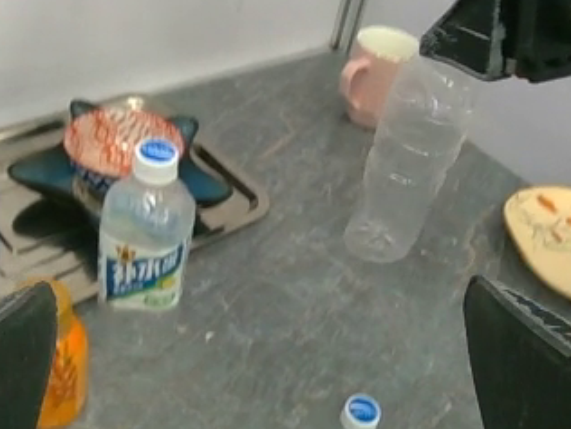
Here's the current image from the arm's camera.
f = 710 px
Q1. What is the camera-frame offset (left/right, up/down, forward/back) of the pink mug near x=380, y=49 relative to the shiny metal tray near x=38, y=236? I need it in meters. Roughly is fine. Use signs: + is right and up and forward.
A1. (0.36, 0.23, 0.21)

Q2. With the camera as the reference point, is the bottle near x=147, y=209 farther or closer than the pink mug?
A2. closer

Q3. In the photo, is the shiny metal tray near x=38, y=236 further right or further left than the bottle?
A3. left

Q4. Down or up in the picture: which way must the bottle go to end up at the pink mug?
A4. up

Q5. In the robot's view, is the bottle wider than 0.1 metres?
A5. Nope

